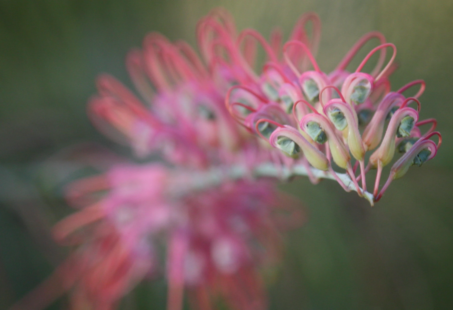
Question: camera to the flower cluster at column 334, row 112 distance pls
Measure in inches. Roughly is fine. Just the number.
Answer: 3

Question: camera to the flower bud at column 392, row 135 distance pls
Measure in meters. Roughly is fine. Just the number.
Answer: 0.08

